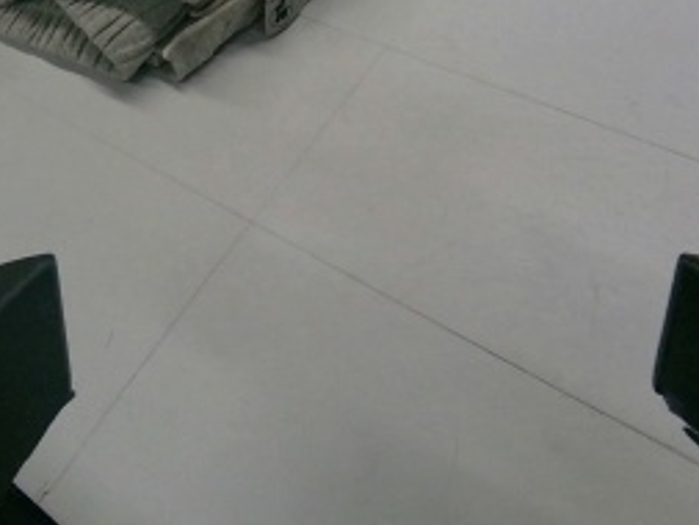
Please tell me the depth of the point at <15, 48> as seen from the camera. I need it in cm.
=> 26.0 centimetres
Please tell me the depth of the point at <297, 87> as seen from the camera. I need it in cm.
=> 23.5 centimetres
Could you estimate how far the point at <531, 435> is from the camera, in cm?
=> 17.2 centimetres
The point at <531, 451>: less than 26 centimetres from camera?
=> yes
please estimate depth for the point at <70, 449>
I need it in cm.
=> 17.9 centimetres
From where this photo was taken, how far away is the point at <106, 100>, in cm?
=> 24.0 centimetres
Estimate the camera's range to the point at <122, 319>. I need it in cm.
=> 19.7 centimetres
How far off is the point at <122, 319> from the point at <106, 100>, in cm?
=> 10.0 centimetres
